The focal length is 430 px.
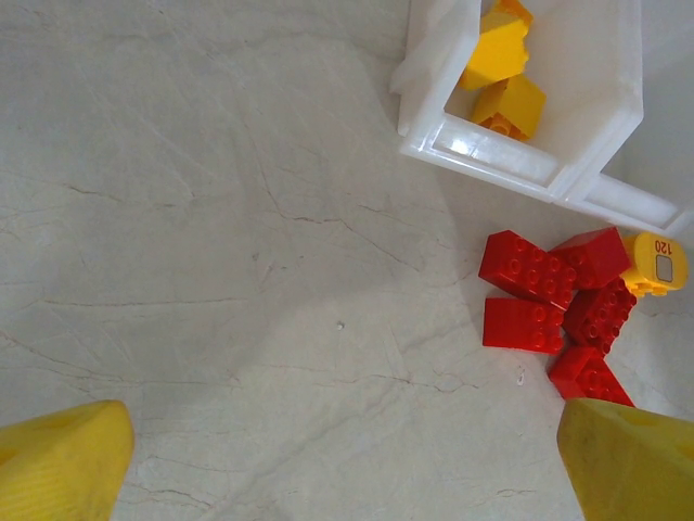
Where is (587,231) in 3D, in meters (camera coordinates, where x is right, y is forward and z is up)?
(0.196, 0.336, 0.024)

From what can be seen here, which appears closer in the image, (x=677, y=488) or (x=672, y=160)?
(x=677, y=488)

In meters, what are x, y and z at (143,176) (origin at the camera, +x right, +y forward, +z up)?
(-0.098, 0.210, 0.042)

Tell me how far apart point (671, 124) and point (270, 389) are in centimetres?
36.7

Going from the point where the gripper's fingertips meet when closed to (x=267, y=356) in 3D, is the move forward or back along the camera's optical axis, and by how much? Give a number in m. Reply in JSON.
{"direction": "forward", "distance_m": 0.128}

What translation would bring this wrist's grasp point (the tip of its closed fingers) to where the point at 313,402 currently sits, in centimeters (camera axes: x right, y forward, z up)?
(-1.5, 13.5, -4.0)

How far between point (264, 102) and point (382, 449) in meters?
0.207

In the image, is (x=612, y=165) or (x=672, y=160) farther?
(x=612, y=165)

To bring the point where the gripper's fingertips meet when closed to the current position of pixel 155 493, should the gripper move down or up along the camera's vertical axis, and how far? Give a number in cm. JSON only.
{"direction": "down", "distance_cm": 7.0}

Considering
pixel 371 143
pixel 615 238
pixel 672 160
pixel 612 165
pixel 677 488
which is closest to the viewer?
pixel 677 488

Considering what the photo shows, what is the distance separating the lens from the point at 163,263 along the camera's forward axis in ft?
0.682

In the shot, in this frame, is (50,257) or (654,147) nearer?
(50,257)

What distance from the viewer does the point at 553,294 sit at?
11.10 inches

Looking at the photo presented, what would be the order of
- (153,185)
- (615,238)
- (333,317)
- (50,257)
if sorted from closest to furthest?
1. (50,257)
2. (153,185)
3. (333,317)
4. (615,238)

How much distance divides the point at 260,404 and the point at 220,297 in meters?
0.058

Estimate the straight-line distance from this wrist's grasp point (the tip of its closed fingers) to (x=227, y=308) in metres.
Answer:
0.137

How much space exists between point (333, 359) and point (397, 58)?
20.2cm

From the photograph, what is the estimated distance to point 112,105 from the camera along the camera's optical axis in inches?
8.21

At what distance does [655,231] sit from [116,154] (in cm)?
36.4

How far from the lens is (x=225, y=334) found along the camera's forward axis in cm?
21.4

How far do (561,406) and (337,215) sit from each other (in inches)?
8.20

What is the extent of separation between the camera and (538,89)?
286 millimetres

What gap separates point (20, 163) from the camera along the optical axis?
189 millimetres

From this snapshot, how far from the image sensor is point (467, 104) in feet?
0.985

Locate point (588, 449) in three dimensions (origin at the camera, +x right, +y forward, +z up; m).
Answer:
(0.049, 0.083, -0.037)

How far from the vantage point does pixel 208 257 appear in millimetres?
217

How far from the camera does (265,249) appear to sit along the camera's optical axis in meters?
0.229
